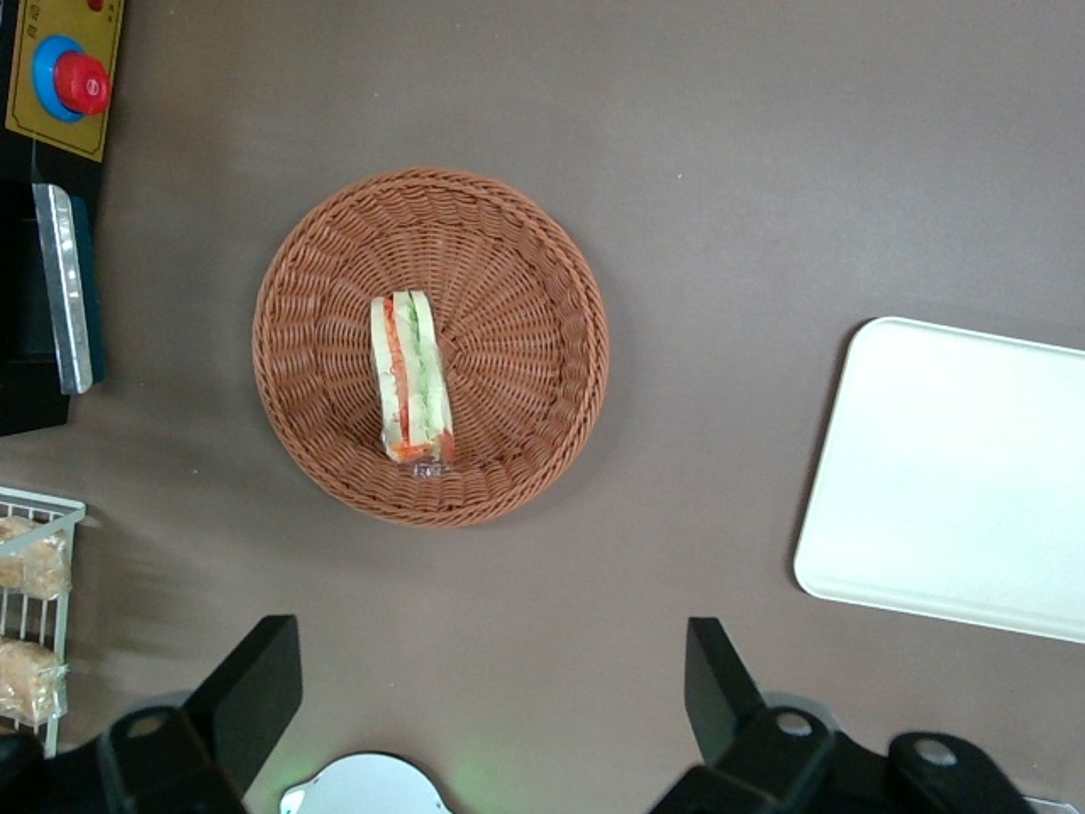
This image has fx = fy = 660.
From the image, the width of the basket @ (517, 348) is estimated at 29.0 cm.
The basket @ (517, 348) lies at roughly 57.5 cm from the camera.
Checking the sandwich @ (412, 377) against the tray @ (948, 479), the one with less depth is the sandwich.
